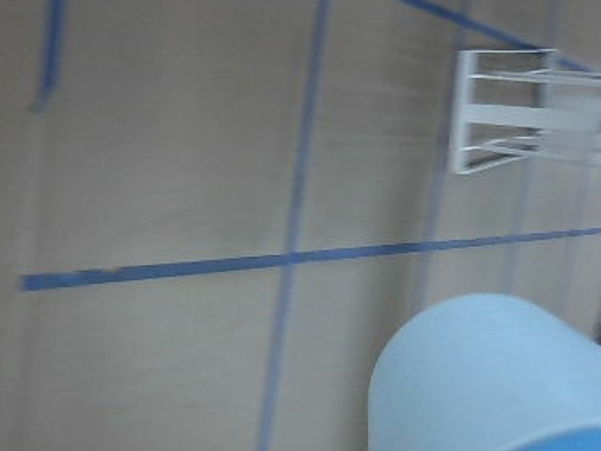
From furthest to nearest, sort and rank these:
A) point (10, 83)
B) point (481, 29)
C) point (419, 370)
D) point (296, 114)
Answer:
1. point (481, 29)
2. point (296, 114)
3. point (10, 83)
4. point (419, 370)

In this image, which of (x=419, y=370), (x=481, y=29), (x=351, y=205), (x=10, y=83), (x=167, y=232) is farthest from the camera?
(x=481, y=29)

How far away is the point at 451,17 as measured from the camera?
34.05 inches

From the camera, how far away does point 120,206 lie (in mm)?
620

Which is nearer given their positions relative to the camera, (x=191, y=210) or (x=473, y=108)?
(x=191, y=210)

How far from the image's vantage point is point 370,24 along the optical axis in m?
0.768

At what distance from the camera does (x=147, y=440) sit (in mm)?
678

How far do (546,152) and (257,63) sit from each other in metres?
0.524

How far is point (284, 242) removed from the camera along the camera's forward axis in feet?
2.481

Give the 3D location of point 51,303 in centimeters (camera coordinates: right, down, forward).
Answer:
(-18.4, 5.8, 58.2)

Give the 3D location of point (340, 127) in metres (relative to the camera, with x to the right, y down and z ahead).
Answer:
(0.039, -0.096, 0.773)

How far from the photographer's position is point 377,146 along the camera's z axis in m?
0.817

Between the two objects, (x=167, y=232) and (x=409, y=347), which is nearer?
(x=409, y=347)

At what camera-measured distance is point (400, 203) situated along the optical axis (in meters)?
0.863

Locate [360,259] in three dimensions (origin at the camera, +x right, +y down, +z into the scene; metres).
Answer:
(0.064, 0.036, 0.829)

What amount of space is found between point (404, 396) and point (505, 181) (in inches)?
35.31

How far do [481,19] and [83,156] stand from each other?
1.723 ft

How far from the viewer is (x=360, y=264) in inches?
32.67

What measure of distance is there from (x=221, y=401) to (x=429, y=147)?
365 mm

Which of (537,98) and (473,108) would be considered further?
(537,98)

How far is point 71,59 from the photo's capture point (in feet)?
1.824

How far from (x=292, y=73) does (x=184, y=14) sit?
12.7 centimetres
